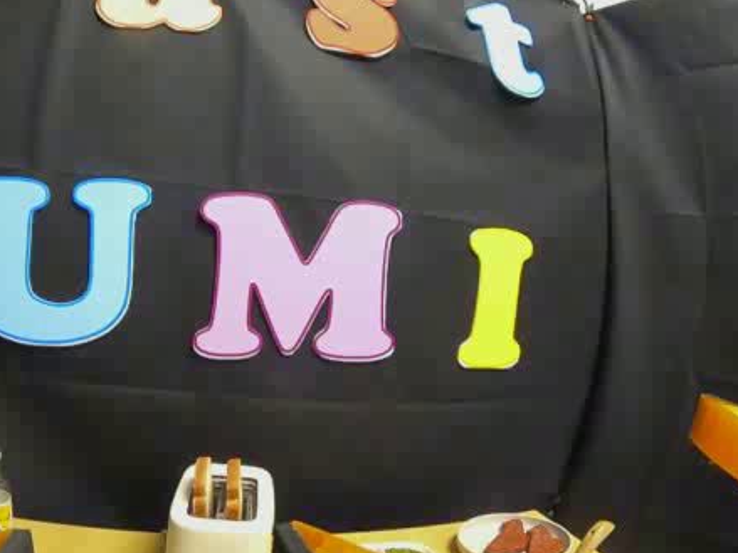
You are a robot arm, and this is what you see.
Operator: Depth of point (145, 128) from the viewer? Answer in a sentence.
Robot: Point (145, 128) lies at roughly 812 millimeters from the camera.
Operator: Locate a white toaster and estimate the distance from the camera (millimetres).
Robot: (217, 538), 519 millimeters
